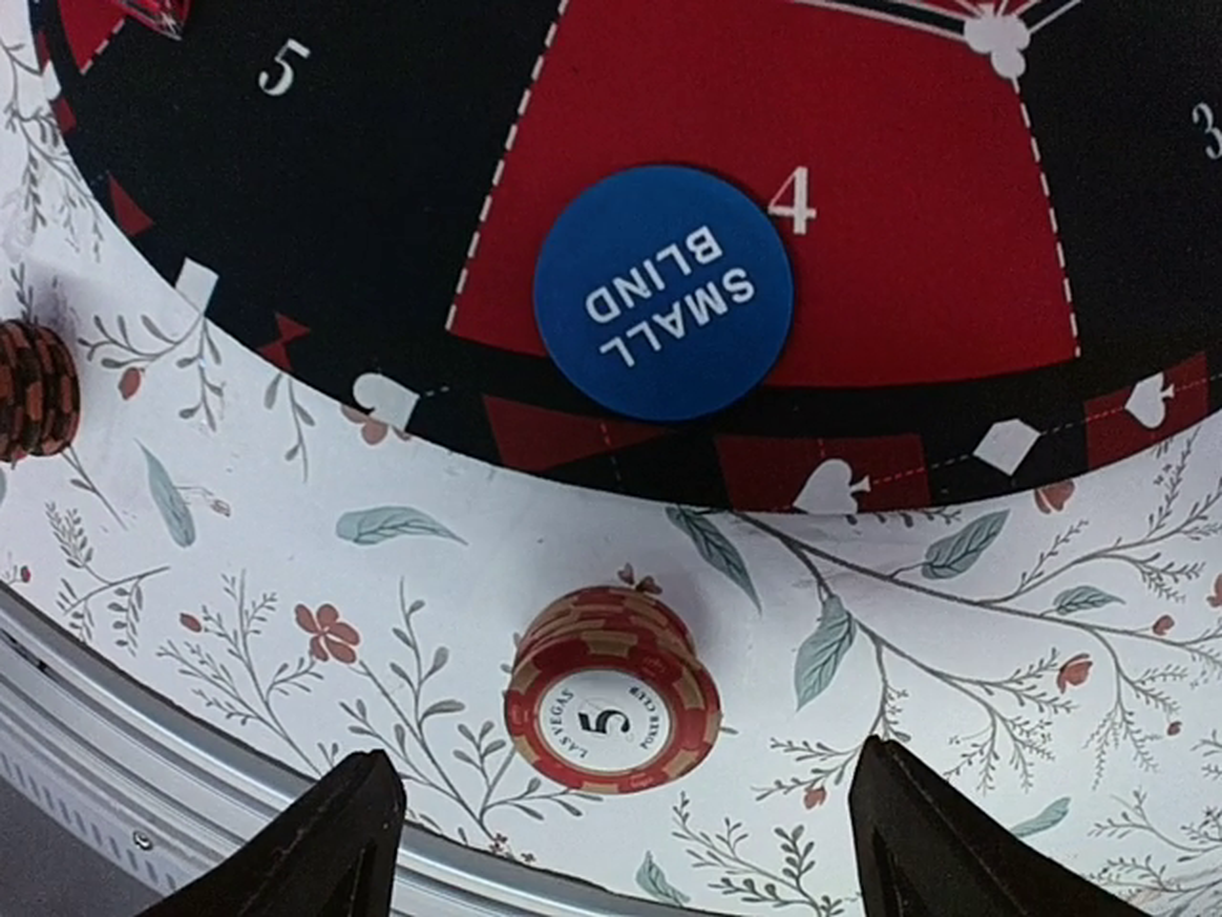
How wide is the blue disc, for grasping purposes?
(A) 10.2 cm (B) 4.9 cm (C) 21.5 cm (D) 45.2 cm
Answer: (B)
